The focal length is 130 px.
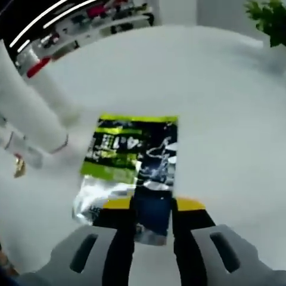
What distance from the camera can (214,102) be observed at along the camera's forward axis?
0.18 m

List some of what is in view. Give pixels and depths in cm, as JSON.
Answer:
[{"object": "white counter", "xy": [233, 131], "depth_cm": 14.6}]

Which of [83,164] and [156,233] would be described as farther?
[83,164]

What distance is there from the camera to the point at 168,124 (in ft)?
0.55

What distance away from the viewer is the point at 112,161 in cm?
15.4

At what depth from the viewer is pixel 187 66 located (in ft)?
0.79

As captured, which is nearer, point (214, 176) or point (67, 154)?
point (214, 176)

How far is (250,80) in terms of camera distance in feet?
0.64

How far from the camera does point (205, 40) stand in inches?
13.87

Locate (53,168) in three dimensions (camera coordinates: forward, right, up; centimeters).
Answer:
(17.1, -15.1, -4.2)

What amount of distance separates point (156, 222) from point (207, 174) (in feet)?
0.25

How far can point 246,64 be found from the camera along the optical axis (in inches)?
9.25

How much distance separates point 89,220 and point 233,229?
16.9 cm

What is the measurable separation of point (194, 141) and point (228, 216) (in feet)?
0.34

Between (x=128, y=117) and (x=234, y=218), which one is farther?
(x=128, y=117)

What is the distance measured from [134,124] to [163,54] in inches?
10.10

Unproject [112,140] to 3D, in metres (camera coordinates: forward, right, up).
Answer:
(0.169, -0.041, 0.003)

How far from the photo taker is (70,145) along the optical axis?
0.19m
